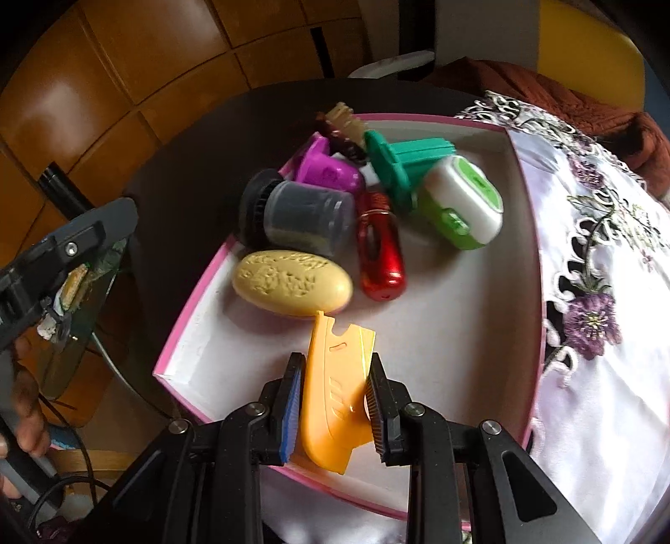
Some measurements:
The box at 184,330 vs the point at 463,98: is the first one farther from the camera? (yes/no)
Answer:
No
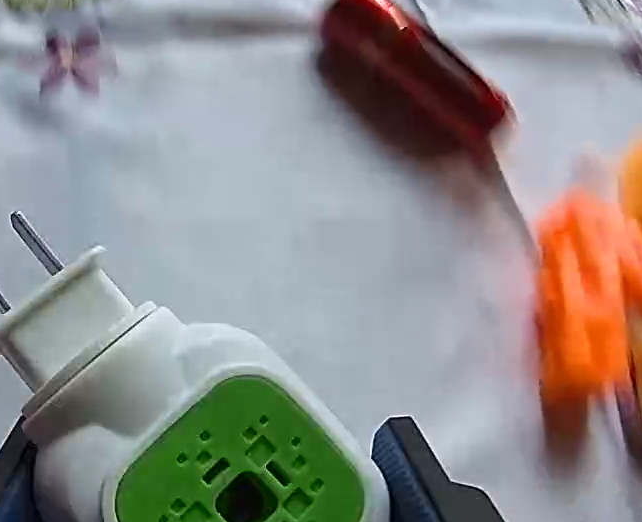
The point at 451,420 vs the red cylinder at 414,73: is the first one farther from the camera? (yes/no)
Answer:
No
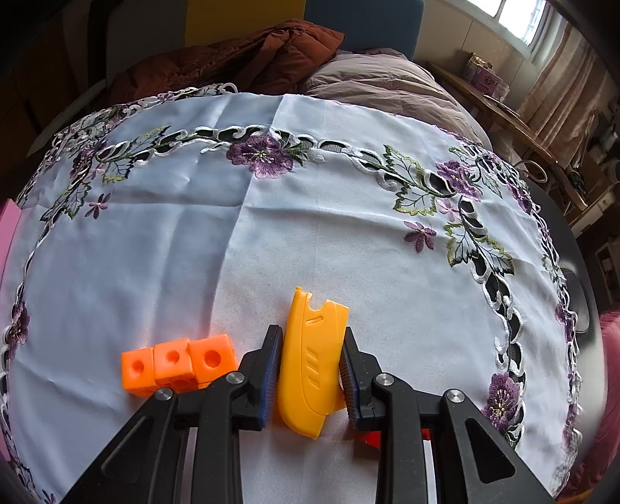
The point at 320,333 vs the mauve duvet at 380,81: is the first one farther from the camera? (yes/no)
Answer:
No
